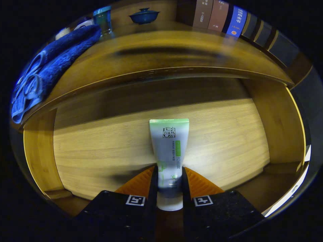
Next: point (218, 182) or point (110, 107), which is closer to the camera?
Point (218, 182).
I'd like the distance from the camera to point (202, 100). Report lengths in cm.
17.6 cm.
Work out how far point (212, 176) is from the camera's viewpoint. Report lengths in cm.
13.7 cm.
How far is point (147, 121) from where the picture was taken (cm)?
16.8 cm.
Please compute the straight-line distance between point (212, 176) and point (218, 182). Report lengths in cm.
2.0 cm.
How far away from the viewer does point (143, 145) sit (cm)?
15.6 cm.
